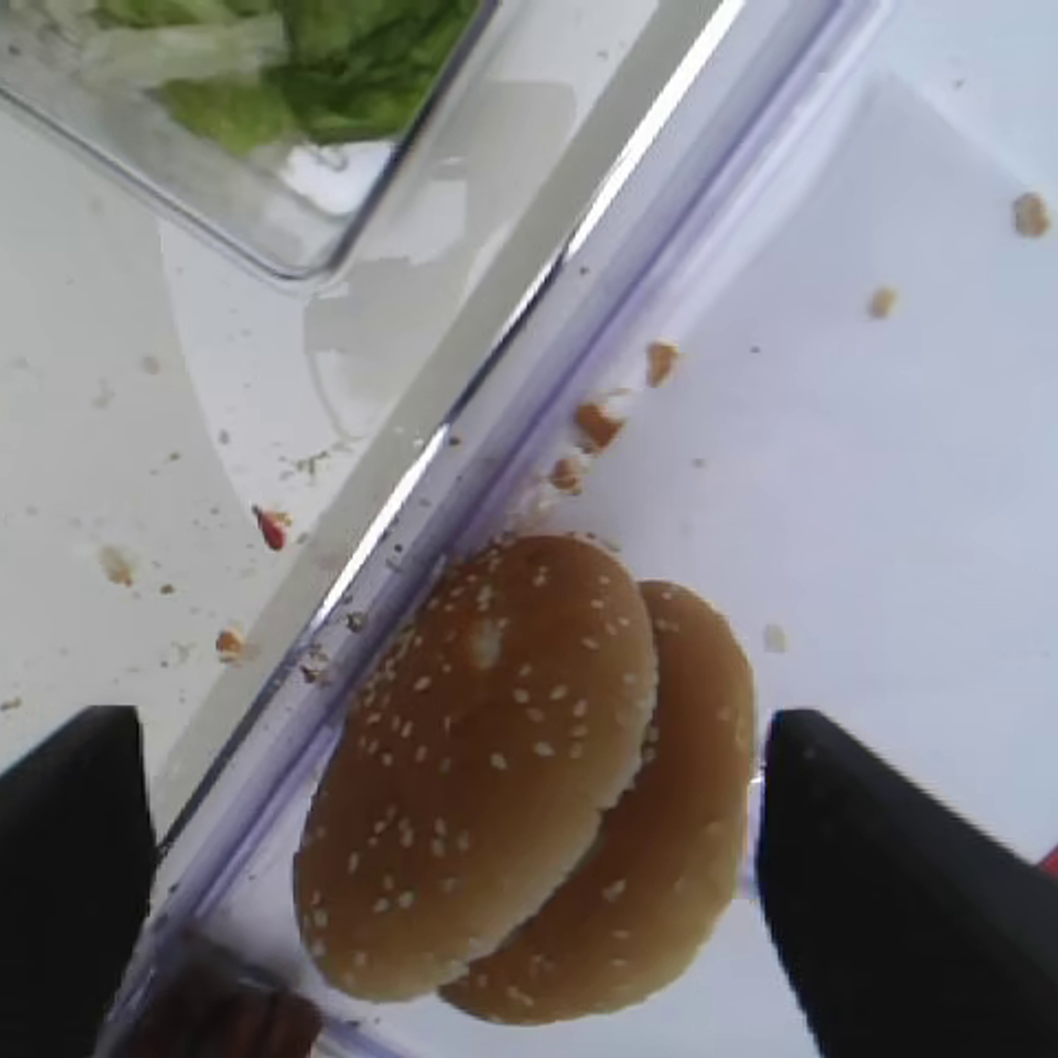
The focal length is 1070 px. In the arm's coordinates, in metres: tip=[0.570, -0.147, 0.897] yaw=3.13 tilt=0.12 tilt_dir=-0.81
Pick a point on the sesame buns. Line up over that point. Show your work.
Sesame buns: at (527, 774)
Spot straight below the gripper: (487, 551)
Error right in the image ≈ 0.008 m
Error up in the image ≈ -0.020 m
Image right, in the arm's axes = (cos(yaw), sin(yaw)) = (cos(3.13), sin(3.13)) = (-1.000, 0.012)
Image up, in the arm's axes = (-sin(yaw), cos(yaw)) = (-0.012, -1.000)
Move = error right × image right + error up × image up = 0.008 × (-1.000, 0.012) + (-0.020) × (-0.012, -1.000) = (-0.008, 0.020) m
Target = tip + move = (0.570, -0.147) + (-0.008, 0.020) = (0.562, -0.127) m
Distance to move = √((-0.008)² + 0.020²) = 0.022 m
Lined up before the move (within 0.02 m)? 0.022 ≥ 0.02, so no
